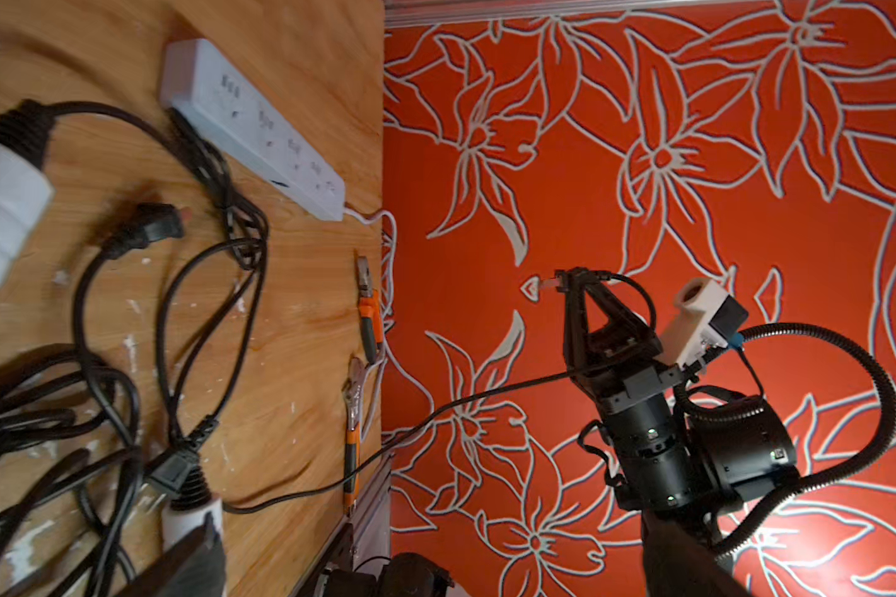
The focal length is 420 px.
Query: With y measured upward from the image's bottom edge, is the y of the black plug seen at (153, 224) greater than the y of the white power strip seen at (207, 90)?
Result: No.
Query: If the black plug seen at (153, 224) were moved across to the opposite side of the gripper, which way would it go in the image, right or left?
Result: Right.
